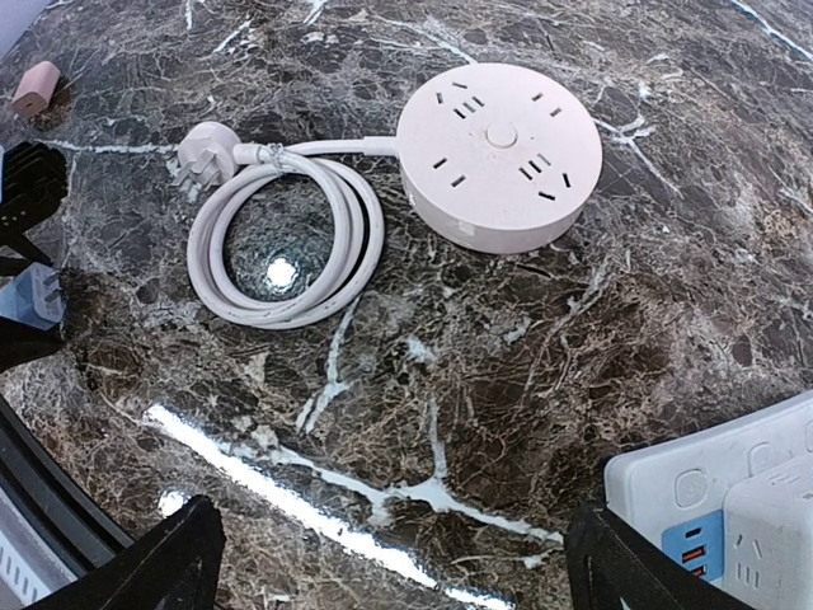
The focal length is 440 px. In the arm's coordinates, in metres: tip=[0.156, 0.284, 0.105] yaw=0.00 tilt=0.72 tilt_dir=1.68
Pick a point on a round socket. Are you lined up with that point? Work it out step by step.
Round socket: pixel (498, 155)
Going straight down, the gripper lands at: (416, 478)
Error right in the image ≈ 0.042 m
Error up in the image ≈ 0.142 m
Image right, in the arm's axes = (cos(yaw), sin(yaw)) = (cos(0.00), sin(0.00)) = (1.000, 0.000)
Image up, in the arm's axes = (-sin(yaw), cos(yaw)) = (0.000, 1.000)
Move = error right · image right + error up · image up = 0.042 · (1.000, 0.000) + 0.142 · (0.000, 1.000) = (0.042, 0.142) m
Goal = tip + move = (0.156, 0.284) + (0.042, 0.142) = (0.198, 0.426) m
Distance to move = √(0.042² + 0.142²) = 0.148 m
Lined up (within 0.02 m)? 0.148 ≥ 0.02, so no
